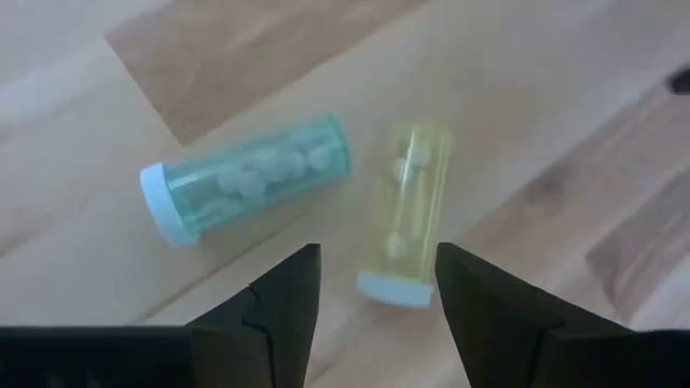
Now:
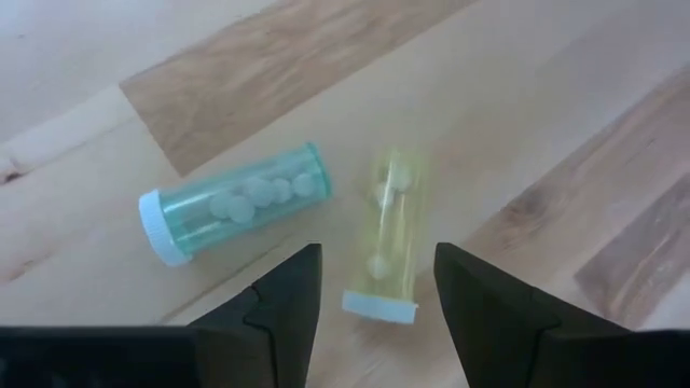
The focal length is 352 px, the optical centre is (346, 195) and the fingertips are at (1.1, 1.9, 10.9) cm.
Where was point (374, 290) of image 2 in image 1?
[390, 270]
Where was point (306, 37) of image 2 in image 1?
out of view
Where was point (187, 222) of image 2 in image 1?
[194, 199]
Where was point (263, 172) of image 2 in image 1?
[276, 145]
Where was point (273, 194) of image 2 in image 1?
[287, 169]
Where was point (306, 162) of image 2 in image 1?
[325, 135]
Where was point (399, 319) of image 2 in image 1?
[415, 301]
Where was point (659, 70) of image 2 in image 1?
out of view
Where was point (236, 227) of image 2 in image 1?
[247, 205]
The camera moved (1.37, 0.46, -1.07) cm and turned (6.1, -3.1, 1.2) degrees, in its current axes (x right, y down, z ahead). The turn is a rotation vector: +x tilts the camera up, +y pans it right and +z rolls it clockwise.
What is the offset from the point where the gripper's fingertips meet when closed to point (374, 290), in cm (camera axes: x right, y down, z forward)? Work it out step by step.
Same point in image 1: (390, 270)
Lens distortion: small
Corrected for the turn = (390, 270) rotated by (-6.1, 3.1, -1.2) degrees = (413, 310)
Parallax in x = 413 − 374 = 39 px
Pixels from centre = 413 − 346 = 67 px
Depth = (focal length × move right − pixels from centre × move ahead) ÷ parallax = (352 × 1.37 − 67 × (-1.07)) ÷ 39 = (482.24 − (-71.69)) ÷ 39 = 553.93 ÷ 39 = 14.2 cm
Right of the camera = (x − centre x) × depth ÷ focal length = (374 − 346) × 14.2 ÷ 352 = 1.1 cm
Down from the camera = (y − centre y) × depth ÷ focal length = (290 − 195) × 14.2 ÷ 352 = 3.8 cm
Offset = (right, down, depth) − fingertips = (1.1, 3.8, 14.2) − (1.1, 1.9, 10.9) = (0.0, 1.9, 3.3) cm
If I closed now, would that point be between the fingertips? no
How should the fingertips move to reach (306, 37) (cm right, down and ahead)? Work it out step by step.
Same point in image 1: out of view, so can't triangulate
Depth by eye ≈ 15.4 cm
Right of the camera = (x − centre x) × depth ÷ focal length = (306 − 346) × 15.4 ÷ 352 = -1.8 cm
Down from the camera = (y − centre y) × depth ÷ focal length = (37 − 195) × 15.4 ÷ 352 = -6.9 cm
Offset = (right, down, depth) − fingertips = (-1.8, -6.9, 15.4) − (1.1, 1.9, 10.9) = (-2.9, -8.8, 4.5) cm
If I closed now, would that point be between the fingertips? no
